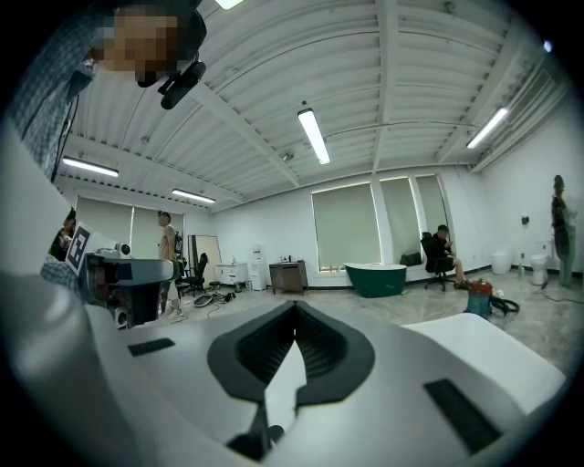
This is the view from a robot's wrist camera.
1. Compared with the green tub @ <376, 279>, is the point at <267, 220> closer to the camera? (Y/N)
N.
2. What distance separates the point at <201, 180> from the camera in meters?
3.30
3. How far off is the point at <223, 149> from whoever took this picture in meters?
2.46
